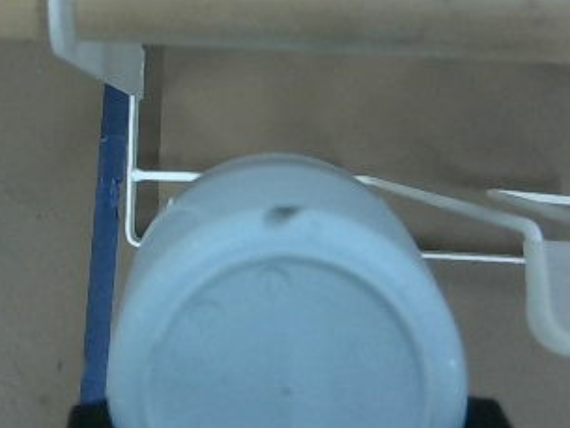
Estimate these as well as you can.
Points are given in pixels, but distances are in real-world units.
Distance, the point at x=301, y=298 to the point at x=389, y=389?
about 2.1cm
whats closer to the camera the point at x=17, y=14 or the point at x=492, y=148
the point at x=17, y=14
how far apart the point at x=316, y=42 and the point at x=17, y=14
about 5.8cm
